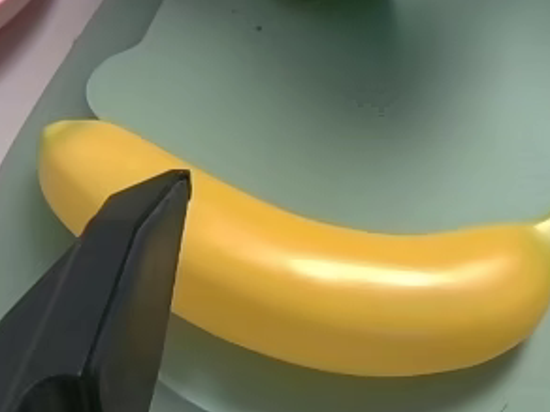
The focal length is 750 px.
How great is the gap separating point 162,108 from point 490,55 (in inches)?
4.73

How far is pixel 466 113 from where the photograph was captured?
0.253m

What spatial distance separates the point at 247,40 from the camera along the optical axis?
10.80 inches

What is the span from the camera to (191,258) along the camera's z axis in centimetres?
18.4

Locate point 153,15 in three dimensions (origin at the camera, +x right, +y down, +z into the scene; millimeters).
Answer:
(-45, -72, 282)

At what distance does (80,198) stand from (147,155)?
2.2cm

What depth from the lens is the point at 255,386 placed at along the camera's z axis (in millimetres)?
202

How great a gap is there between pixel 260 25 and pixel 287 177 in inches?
2.75

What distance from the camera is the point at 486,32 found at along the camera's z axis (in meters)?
0.274

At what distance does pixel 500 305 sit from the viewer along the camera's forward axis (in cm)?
18.1

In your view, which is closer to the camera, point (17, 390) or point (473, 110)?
point (17, 390)

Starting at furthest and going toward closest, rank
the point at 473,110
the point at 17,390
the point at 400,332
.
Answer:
1. the point at 473,110
2. the point at 400,332
3. the point at 17,390

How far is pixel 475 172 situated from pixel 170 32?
4.81 inches

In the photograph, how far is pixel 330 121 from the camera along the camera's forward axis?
0.253 m

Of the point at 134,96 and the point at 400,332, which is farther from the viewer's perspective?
the point at 134,96

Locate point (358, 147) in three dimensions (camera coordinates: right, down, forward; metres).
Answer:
(0.028, -0.020, 0.247)

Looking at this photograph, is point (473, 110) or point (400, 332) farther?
point (473, 110)

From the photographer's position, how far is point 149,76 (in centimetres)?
26.5

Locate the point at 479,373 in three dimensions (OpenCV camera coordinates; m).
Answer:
(0.056, 0.045, 0.200)

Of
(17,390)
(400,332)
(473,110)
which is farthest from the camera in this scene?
(473,110)

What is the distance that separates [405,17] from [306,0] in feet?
0.128

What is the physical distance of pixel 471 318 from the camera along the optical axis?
178mm

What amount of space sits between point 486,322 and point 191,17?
16.4 cm
